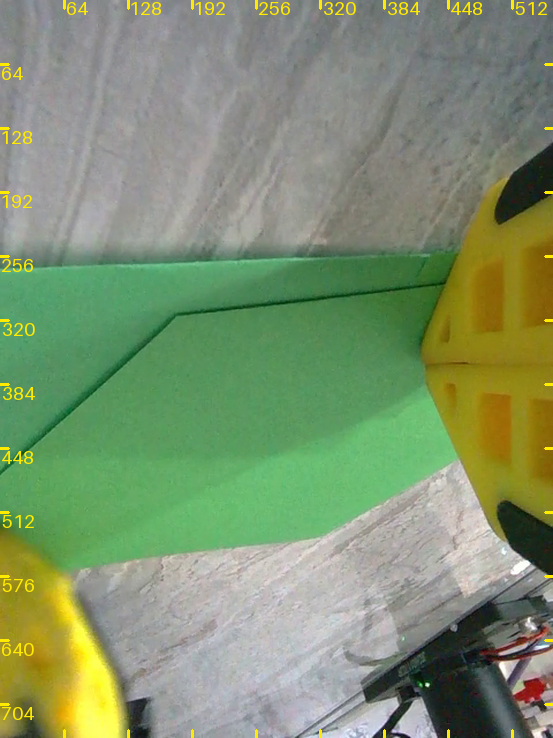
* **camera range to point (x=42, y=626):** 9.5 cm
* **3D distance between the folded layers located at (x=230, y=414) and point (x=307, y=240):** 3.9 cm
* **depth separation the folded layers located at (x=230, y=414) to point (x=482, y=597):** 17.1 cm
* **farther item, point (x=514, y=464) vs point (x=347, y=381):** point (x=347, y=381)
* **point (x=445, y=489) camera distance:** 14.3 cm
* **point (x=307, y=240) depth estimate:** 6.9 cm
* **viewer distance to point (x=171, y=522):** 11.6 cm
